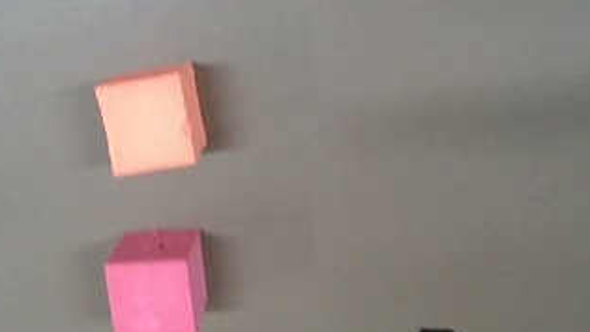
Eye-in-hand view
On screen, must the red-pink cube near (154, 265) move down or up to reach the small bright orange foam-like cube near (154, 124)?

up

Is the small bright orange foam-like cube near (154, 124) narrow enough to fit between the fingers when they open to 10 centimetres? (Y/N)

Y

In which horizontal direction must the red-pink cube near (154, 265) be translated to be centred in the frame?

right

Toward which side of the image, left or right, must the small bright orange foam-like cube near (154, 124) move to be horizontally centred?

right

